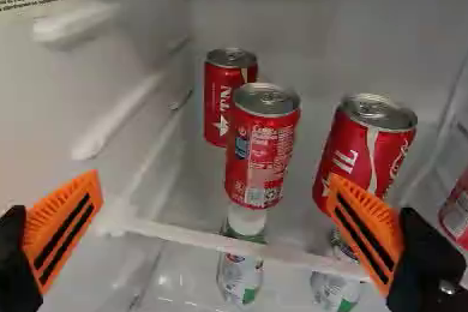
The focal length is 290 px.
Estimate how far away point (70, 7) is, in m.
0.17
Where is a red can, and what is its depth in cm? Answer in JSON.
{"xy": [267, 108], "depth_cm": 21.7}
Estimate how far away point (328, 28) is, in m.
0.39
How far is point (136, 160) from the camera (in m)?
0.29
